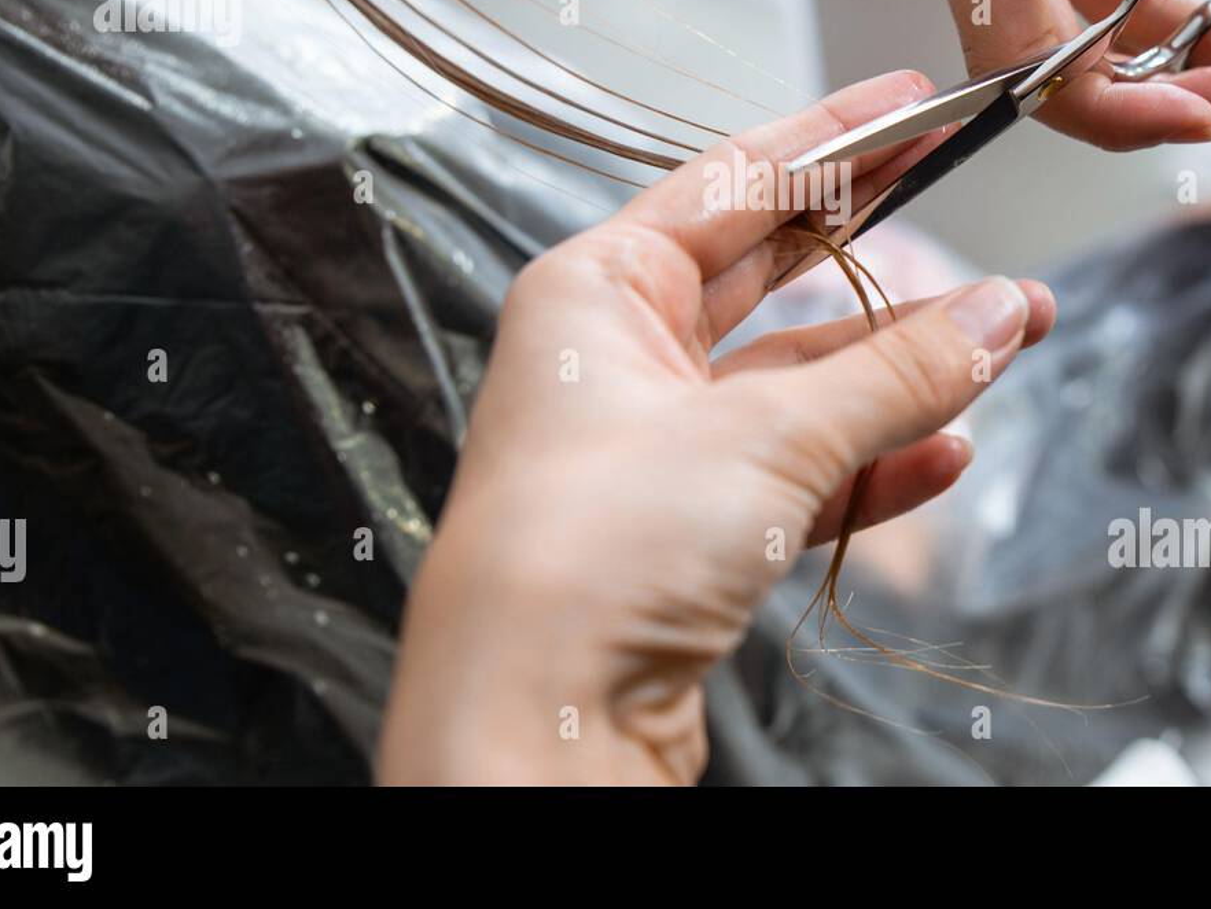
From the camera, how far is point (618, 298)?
414 mm
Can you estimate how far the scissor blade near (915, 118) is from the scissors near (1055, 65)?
42 mm
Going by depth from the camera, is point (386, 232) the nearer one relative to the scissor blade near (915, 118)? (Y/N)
N
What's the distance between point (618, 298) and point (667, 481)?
48 mm
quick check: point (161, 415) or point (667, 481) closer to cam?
point (667, 481)
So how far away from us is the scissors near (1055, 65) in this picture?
476 mm
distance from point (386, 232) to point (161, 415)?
72 mm
